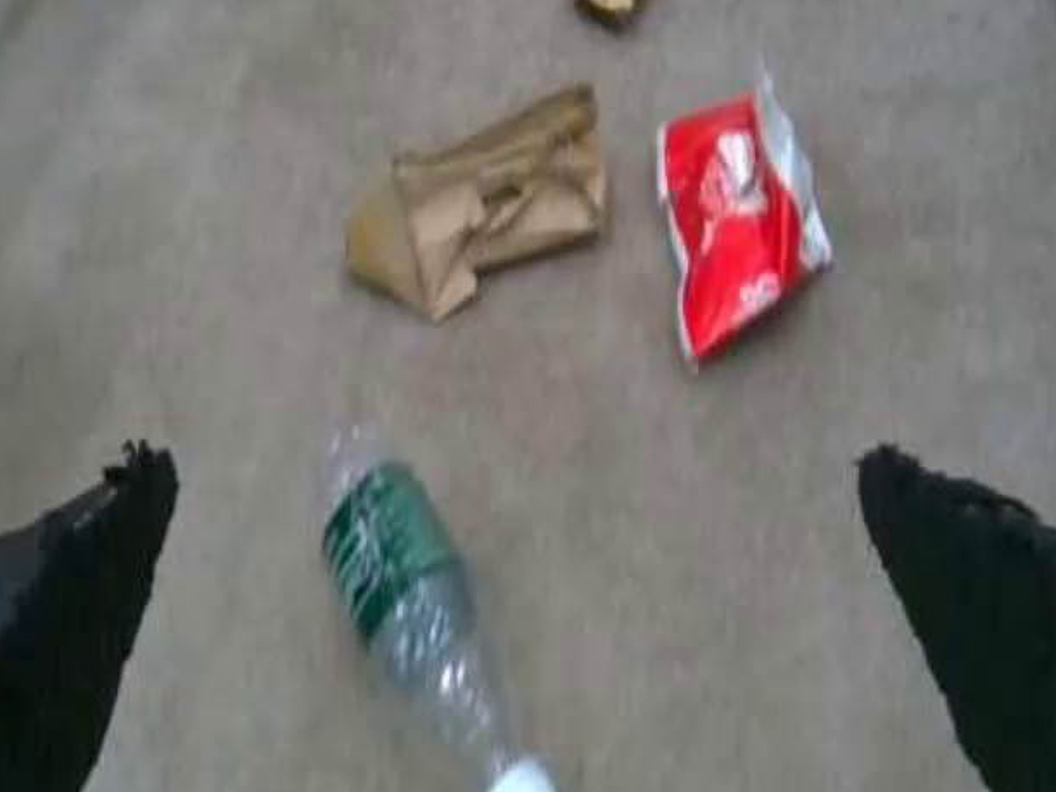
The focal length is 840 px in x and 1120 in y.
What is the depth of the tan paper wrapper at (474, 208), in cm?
52.5
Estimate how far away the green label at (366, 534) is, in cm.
39.3
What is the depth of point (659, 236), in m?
0.55
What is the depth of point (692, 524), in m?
0.44
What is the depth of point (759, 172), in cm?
49.4
